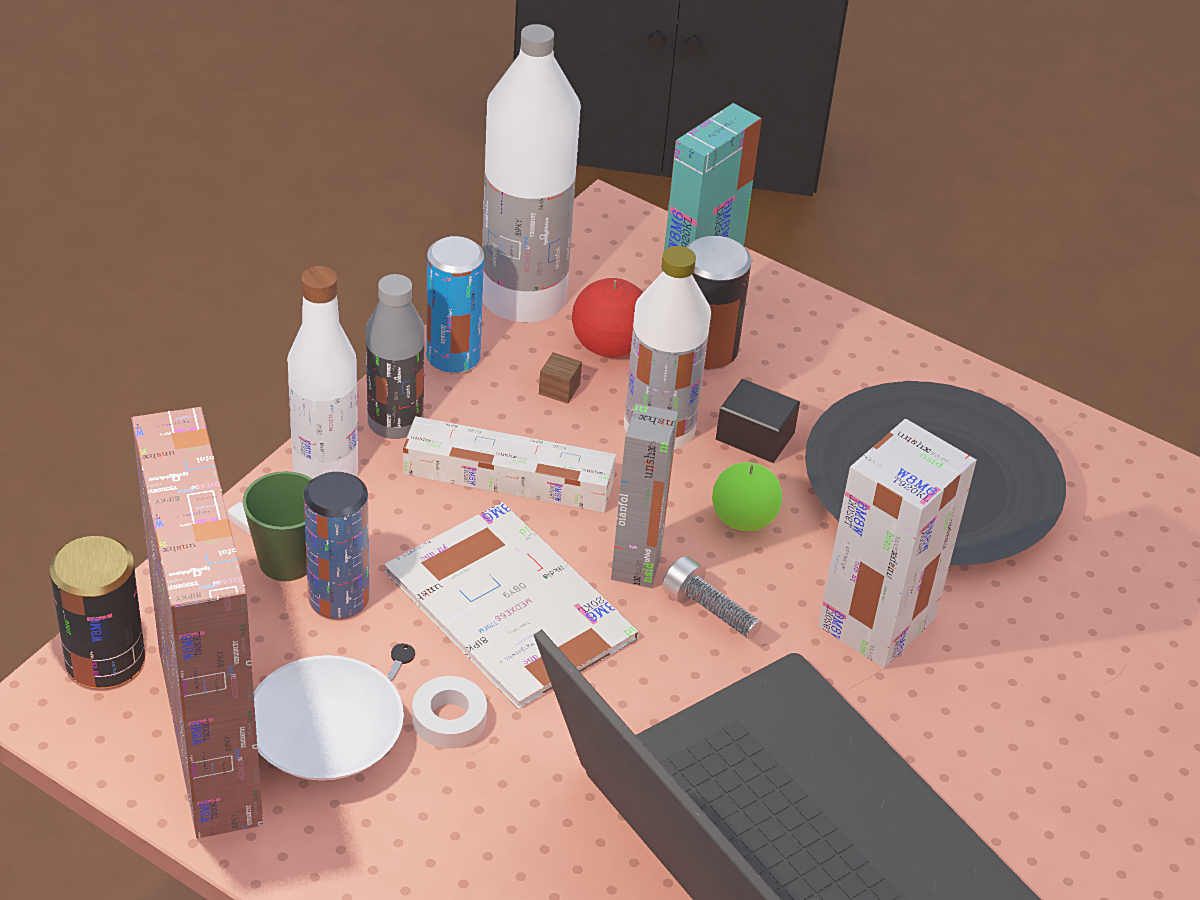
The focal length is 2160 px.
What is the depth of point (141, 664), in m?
1.807
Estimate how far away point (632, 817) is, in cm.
170.0
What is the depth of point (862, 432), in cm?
206.8
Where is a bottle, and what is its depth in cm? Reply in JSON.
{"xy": [529, 183], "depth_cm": 204.6}
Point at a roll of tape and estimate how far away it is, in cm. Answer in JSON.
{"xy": [444, 728], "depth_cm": 176.5}
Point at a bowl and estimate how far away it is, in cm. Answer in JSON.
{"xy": [326, 717], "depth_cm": 178.4}
